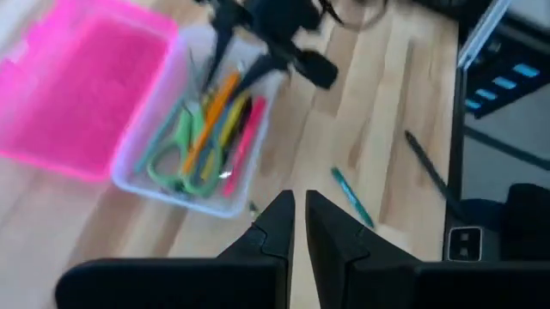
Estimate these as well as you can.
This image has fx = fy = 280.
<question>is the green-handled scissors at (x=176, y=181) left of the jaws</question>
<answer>Yes.</answer>
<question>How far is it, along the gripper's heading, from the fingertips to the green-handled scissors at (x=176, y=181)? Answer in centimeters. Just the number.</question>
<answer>18.1</answer>
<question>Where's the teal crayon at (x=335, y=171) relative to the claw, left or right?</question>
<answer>right</answer>
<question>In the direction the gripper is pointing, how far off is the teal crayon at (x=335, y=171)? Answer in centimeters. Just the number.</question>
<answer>24.6</answer>
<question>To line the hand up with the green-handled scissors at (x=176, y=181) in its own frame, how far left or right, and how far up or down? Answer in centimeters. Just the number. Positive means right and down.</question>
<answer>(-12.1, 7.4)</answer>
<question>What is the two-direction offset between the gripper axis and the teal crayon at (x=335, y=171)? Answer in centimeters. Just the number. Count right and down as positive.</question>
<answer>(6.7, 8.9)</answer>
